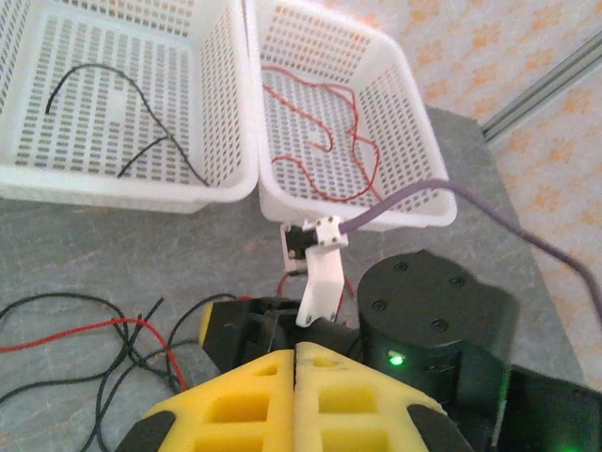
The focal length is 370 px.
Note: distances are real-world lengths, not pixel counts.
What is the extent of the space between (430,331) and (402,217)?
0.909 feet

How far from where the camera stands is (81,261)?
1.162 ft

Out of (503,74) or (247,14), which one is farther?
(503,74)

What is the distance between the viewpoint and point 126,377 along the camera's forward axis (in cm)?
32.9

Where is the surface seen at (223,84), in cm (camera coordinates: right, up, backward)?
(-8.7, 17.0, -44.0)

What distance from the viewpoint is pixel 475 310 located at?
15.6 cm

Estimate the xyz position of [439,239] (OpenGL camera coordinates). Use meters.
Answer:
(0.229, -0.020, -0.589)

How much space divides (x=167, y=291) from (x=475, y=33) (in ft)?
2.082

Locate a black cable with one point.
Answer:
[154, 118]

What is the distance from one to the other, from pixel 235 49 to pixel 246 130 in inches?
4.84

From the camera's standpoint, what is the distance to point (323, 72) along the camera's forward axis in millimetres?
617

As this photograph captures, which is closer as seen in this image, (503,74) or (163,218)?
(163,218)

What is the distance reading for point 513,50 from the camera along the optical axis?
2.174ft

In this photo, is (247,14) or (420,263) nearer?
(420,263)

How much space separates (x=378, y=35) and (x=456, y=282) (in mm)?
533

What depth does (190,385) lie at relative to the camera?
34.8 centimetres

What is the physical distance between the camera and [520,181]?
78.5 cm

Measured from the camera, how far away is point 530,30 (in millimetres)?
629
